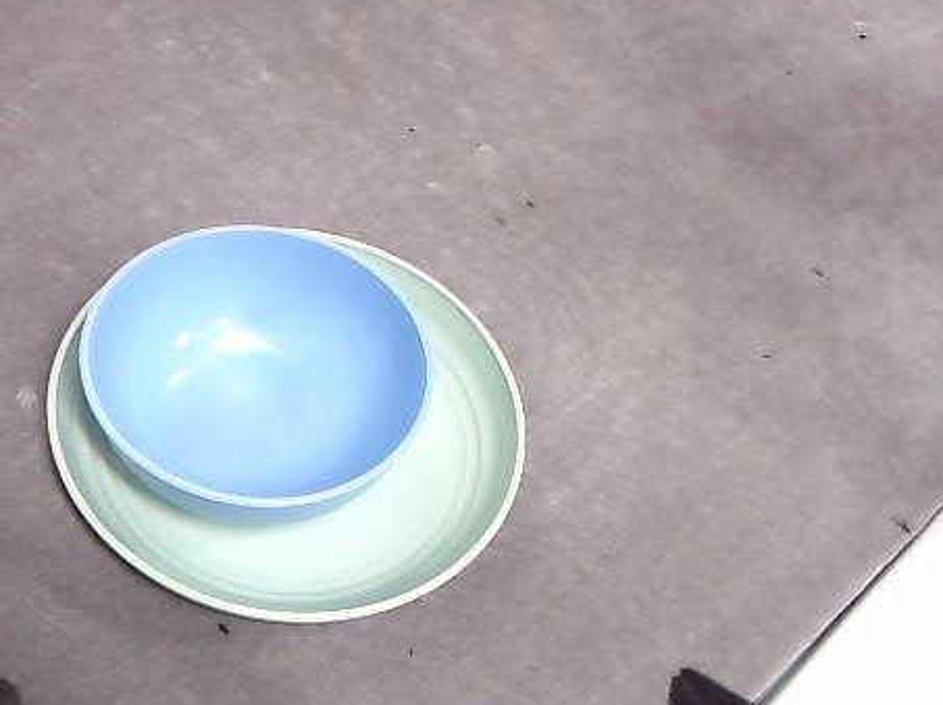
Grasp planning: width of the bowl at (257, 369)?
Options: 3 in | 6 in
Answer: 6 in
i need the depth for the green plate
Options: 27 in | 16 in
Answer: 16 in
